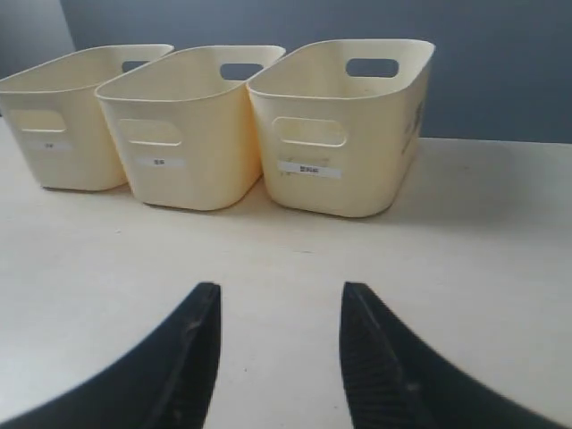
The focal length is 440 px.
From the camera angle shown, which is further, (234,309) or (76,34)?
(76,34)

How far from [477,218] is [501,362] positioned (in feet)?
0.614

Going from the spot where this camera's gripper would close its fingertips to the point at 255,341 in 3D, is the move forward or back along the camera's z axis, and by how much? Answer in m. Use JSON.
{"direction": "forward", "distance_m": 0.235}

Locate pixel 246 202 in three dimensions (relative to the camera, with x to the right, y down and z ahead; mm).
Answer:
(-48, 9, 546)

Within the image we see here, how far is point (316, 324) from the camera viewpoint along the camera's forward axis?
364 mm

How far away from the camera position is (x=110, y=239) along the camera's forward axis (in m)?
0.504

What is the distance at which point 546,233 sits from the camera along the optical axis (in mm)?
438

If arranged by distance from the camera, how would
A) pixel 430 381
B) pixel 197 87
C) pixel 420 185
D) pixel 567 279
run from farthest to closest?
pixel 197 87 → pixel 420 185 → pixel 567 279 → pixel 430 381

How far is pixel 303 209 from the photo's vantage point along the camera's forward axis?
509mm

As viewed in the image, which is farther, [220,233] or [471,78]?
[471,78]

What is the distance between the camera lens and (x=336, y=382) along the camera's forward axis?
316 millimetres

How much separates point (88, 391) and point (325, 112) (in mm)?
375

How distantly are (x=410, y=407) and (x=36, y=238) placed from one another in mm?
551

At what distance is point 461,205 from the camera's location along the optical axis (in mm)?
496

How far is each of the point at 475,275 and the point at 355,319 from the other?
337 mm

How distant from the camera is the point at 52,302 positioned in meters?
0.419

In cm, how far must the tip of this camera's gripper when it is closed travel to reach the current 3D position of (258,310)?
27.4

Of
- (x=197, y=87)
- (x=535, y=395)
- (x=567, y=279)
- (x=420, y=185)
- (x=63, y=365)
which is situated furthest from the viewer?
(x=197, y=87)

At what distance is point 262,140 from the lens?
48.5 cm

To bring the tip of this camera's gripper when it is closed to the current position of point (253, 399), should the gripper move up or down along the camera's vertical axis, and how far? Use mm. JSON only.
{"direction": "down", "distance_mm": 111}

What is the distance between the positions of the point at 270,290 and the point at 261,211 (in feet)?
0.459

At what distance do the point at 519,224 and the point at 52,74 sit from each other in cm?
66.6

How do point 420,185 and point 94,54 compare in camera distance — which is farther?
point 94,54

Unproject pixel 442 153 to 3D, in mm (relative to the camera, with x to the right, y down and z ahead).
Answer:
(218, -58, 609)

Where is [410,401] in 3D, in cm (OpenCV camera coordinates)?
(1.9, 3.1, 6.7)

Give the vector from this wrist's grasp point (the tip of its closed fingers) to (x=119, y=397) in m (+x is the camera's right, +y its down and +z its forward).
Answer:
(-0.024, -0.002, -0.054)

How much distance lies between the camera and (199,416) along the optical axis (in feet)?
0.316
